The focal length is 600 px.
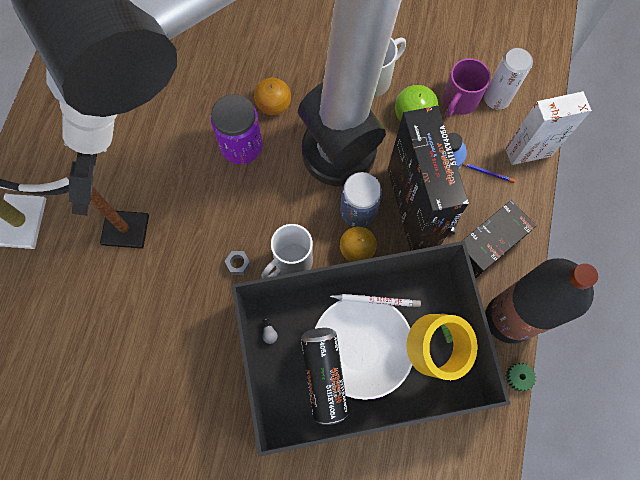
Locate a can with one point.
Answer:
[324,375]

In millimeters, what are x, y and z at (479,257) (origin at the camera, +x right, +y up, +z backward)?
(268, -29, -1010)

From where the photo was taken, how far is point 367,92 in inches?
34.98

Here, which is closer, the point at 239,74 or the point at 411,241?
the point at 411,241

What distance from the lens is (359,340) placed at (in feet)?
3.295

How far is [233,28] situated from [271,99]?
0.738ft

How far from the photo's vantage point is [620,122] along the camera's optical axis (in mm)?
1538

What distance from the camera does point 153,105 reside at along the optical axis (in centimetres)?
117.5

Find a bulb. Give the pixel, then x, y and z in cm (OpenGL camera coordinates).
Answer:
[268,332], at (-8.7, -15.6, -101.5)

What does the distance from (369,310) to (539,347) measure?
0.979 m

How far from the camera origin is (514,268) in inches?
42.53

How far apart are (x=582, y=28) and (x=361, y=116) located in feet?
5.332

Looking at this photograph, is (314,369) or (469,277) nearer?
(314,369)

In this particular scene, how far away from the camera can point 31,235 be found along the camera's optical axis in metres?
1.077

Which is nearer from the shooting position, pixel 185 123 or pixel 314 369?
pixel 314 369

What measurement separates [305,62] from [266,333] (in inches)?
21.74

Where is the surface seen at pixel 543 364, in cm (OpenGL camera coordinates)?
(63.6, -35.4, -171.0)

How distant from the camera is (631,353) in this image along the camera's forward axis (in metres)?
1.221

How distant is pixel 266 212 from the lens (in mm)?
1109
